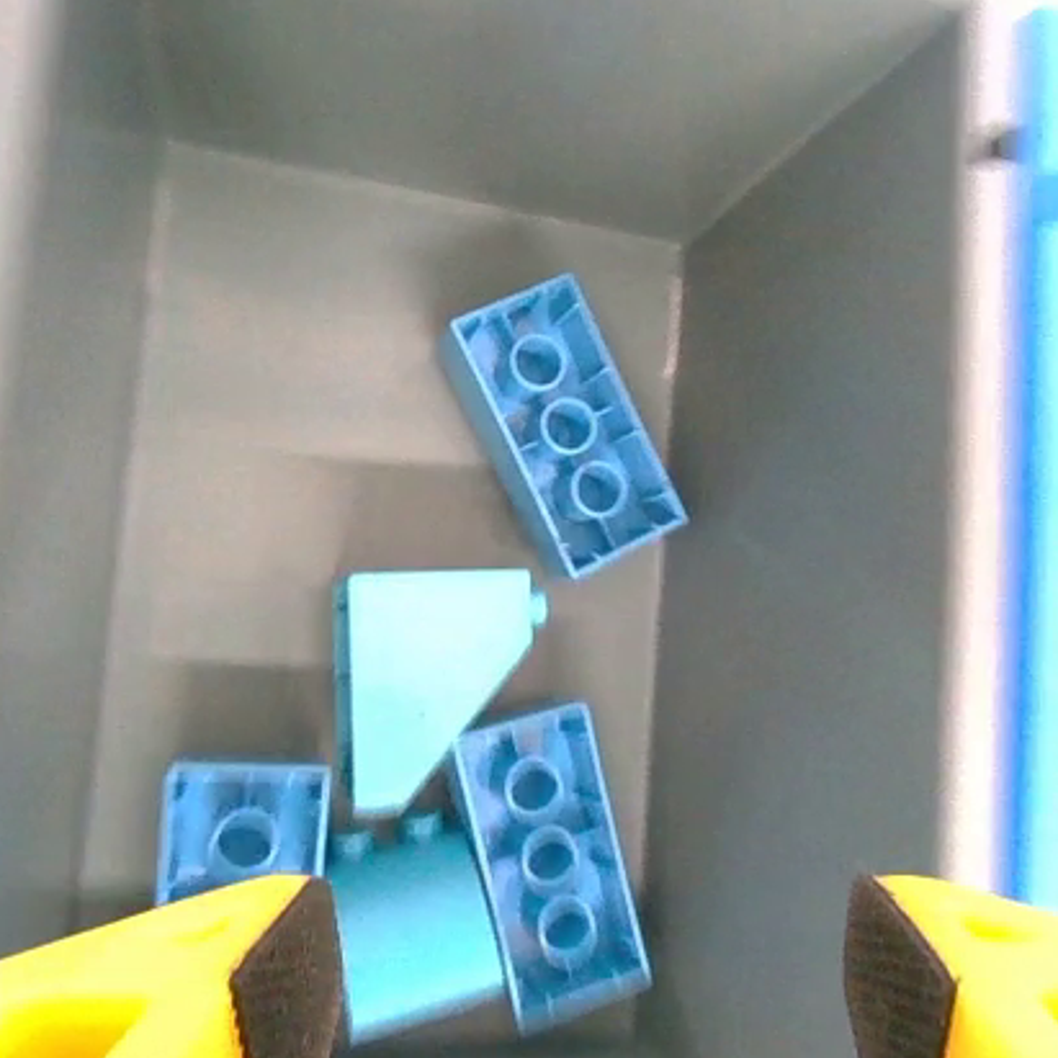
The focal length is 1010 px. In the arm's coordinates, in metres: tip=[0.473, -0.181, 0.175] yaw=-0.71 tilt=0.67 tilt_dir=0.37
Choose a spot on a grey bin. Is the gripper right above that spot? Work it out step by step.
Grey bin: pixel (807, 575)
Spot straight below the gripper: (387, 797)
Error right in the picture: about 0.072 m
Error up in the picture: about 0.042 m
Picture right, in the arm's axes = (cos(yaw), sin(yaw)) = (cos(-0.71), sin(-0.71)) = (0.758, -0.652)
Picture up, in the arm's axes = (-sin(yaw), cos(yaw)) = (0.652, 0.758)
Move = error right * picture right + error up * picture up = 0.072 * (0.758, -0.652) + 0.042 * (0.652, 0.758) = (0.082, -0.015) m
New position = tip + move = (0.473, -0.181) + (0.082, -0.015) = (0.555, -0.196) m
Length of the move = sqrt(0.082^2 + (-0.015)^2) = 0.083 m
Lined up (within 0.02 m)? 0.083 >= 0.02, so no
